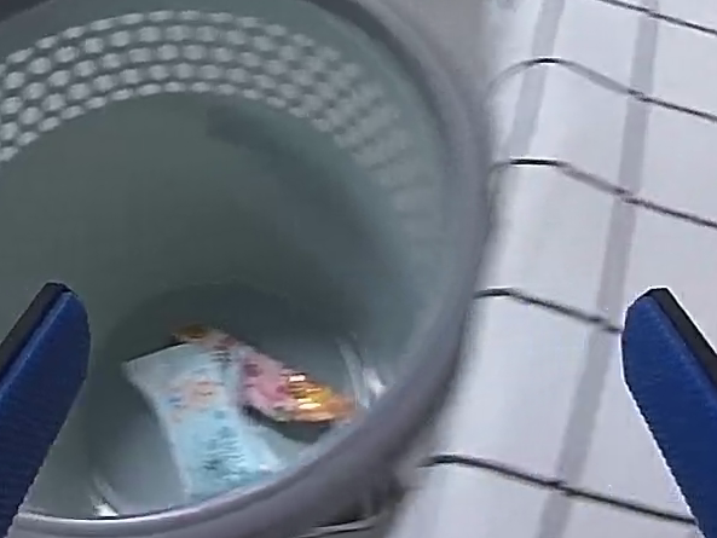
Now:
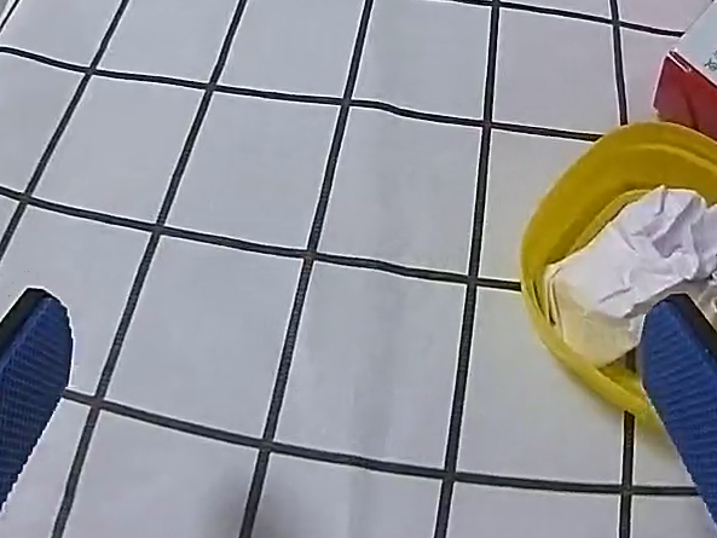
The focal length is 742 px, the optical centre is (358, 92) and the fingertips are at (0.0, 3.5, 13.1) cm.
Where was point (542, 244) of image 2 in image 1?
out of view
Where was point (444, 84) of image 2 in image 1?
out of view
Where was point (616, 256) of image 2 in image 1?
out of view
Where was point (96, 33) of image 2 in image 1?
[625, 63]
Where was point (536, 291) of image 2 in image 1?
out of view
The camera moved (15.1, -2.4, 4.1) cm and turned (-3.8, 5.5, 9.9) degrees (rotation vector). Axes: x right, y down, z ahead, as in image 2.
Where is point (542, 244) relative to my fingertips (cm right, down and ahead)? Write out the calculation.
In image 1: out of view, so can't triangulate
Estimated depth: about 15.9 cm
Right of the camera: about 4.1 cm
Down from the camera: about 3.4 cm
From the fingertips = (right, down, depth) - fingertips = (4.1, 3.4, 15.9) - (0.0, 3.5, 13.1) = (4.1, -0.1, 2.8) cm
Is that point where the fingertips would close? no
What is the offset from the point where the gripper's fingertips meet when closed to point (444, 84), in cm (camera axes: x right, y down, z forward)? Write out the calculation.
In image 1: out of view, so can't triangulate
Estimated depth: about 20.9 cm
Right of the camera = (x - centre x) * depth / focal length = (444 - 358) * 20.9 / 742 = 2.4 cm
Down from the camera = (y - centre y) * depth / focal length = (84 - 92) * 20.9 / 742 = -0.2 cm
From the fingertips = (right, down, depth) - fingertips = (2.4, -0.2, 20.9) - (0.0, 3.5, 13.1) = (2.4, -3.7, 7.8) cm
Is that point where the fingertips would close? no
